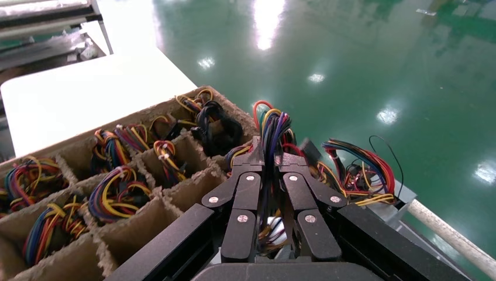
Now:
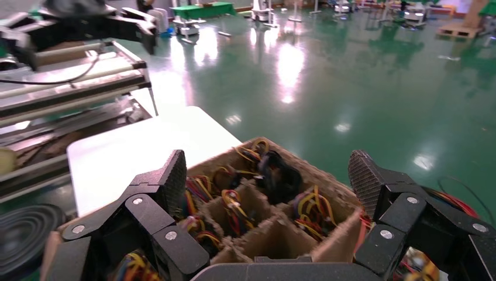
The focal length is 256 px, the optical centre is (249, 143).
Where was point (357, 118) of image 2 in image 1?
[329, 70]
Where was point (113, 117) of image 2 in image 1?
[61, 53]
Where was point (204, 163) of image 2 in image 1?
[142, 112]
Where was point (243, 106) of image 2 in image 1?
[214, 49]
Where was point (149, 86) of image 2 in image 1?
[100, 19]
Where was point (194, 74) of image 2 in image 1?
[161, 8]
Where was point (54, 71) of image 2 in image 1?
out of view
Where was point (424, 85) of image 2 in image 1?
[399, 39]
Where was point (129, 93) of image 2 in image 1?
[80, 26]
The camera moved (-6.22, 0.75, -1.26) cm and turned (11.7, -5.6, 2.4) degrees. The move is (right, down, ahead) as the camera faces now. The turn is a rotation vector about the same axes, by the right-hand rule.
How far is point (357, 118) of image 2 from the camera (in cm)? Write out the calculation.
Same point in image 1: (329, 70)
Lens distortion: small
With the camera's turn undone = (329, 70) rotated by (-11.7, 5.6, -2.4) degrees = (352, 119)
Disparity in x = 352 − 357 = -5 px, too small to triangulate
Depth by eye ≈ 231.5 cm
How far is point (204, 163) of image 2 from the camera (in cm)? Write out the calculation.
Same point in image 1: (142, 112)
Lens distortion: small
With the camera's turn undone = (142, 112) rotated by (-11.7, 5.6, -2.4) degrees = (170, 169)
Disparity in x = 170 − 204 = -34 px
Pixels from centre = 170 − 249 = -79 px
Depth = (focal length × move right − pixels from centre × move ahead) ÷ disparity = (256 × (-6.22) − (-79) × (-1.26)) ÷ (-34) = (-1592.32 − 99.54) ÷ (-34) = -1691.86 ÷ (-34) = 49.8 cm
